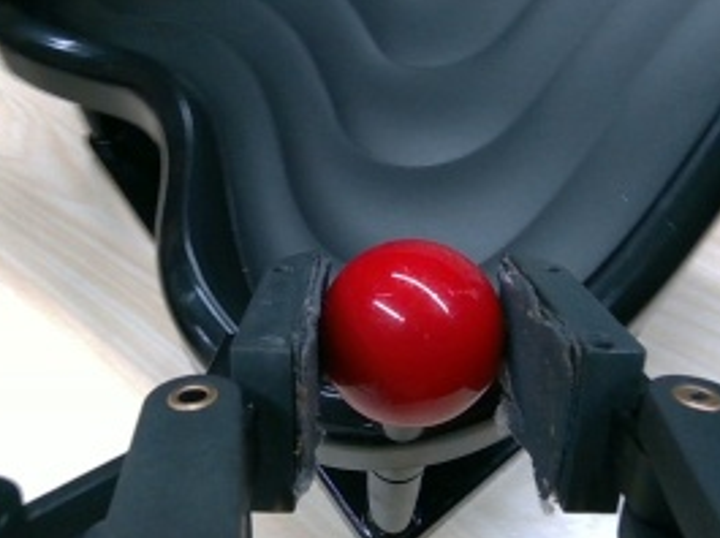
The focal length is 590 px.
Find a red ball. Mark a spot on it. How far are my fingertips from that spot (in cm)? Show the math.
Where the fingertips would meet: at (406, 300), depth ≈ 11.2 cm
Red ball: at (411, 313), depth ≈ 9.2 cm
Ahead = object depth − fingertip depth = 9.2 − 11.2 = -2.0 cm
Right of the fingertips ≈ -0.1 cm
Down from the fingertips ≈ 0.1 cm
Total distance = √(ahead² + right² + down²) = √((-2.0)² + (-0.1)² + 0.1²) = 2.0 cm
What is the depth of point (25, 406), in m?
0.241
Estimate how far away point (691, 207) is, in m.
0.133
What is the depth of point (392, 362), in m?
0.090
